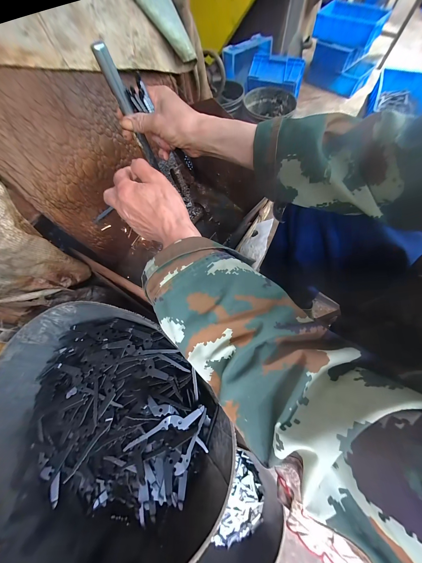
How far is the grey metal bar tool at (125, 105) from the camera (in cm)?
32.2
